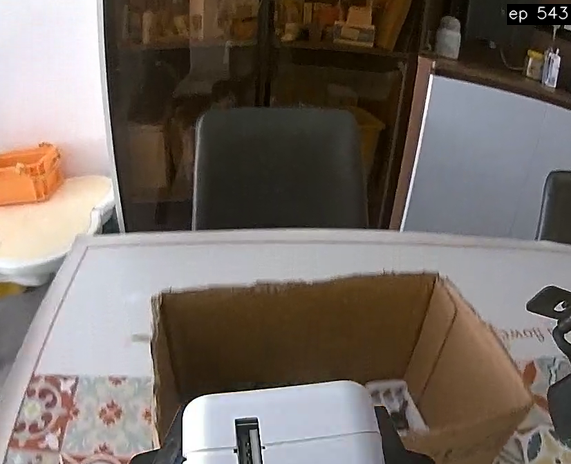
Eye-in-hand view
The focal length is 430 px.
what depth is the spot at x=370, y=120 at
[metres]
approximately 1.303 metres
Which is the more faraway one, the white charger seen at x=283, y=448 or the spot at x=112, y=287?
the spot at x=112, y=287
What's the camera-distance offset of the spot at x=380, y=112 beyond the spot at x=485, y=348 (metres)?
approximately 1.035 metres
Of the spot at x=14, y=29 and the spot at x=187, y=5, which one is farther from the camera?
the spot at x=14, y=29
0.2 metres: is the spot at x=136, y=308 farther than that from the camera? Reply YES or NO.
YES
